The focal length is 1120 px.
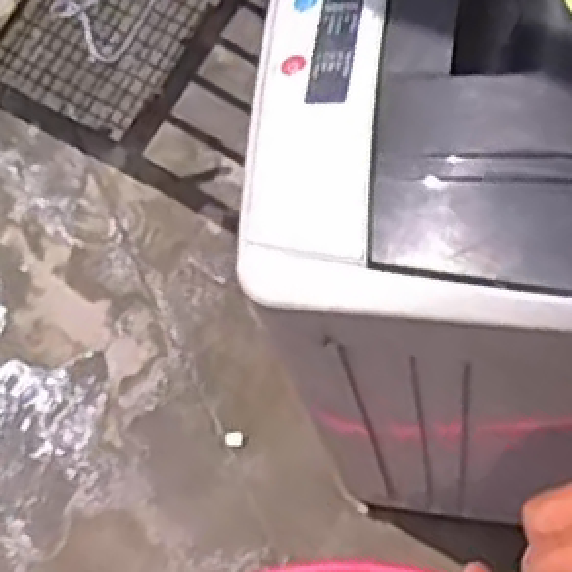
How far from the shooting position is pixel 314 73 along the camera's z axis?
729 mm

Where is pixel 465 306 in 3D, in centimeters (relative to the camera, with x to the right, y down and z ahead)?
(10.2, 1.2, 63.3)

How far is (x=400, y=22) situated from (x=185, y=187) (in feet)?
3.082

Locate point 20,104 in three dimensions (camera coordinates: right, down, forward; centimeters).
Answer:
(-39.2, -27.2, 171.7)

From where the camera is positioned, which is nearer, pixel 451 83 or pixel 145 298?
pixel 451 83

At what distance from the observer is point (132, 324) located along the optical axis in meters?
1.569

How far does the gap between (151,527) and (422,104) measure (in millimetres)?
947

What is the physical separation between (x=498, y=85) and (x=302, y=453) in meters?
0.894

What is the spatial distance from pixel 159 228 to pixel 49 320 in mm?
193

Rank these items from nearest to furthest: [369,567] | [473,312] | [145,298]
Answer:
[473,312], [369,567], [145,298]

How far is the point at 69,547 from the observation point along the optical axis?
4.912 feet

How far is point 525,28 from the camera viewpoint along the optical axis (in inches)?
27.40

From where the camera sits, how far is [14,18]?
5.825 feet

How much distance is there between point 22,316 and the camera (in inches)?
63.04

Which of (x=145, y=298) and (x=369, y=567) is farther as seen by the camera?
(x=145, y=298)

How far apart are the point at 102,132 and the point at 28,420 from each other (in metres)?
0.428

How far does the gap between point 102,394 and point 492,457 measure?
0.538m

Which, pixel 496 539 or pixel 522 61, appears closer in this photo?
pixel 522 61

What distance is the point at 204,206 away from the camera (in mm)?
1613

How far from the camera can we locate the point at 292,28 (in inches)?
29.61

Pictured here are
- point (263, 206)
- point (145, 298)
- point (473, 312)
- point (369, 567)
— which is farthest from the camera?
point (145, 298)

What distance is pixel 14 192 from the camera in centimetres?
166.1

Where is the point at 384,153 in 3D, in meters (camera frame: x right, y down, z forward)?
(0.061, -0.082, 0.684)
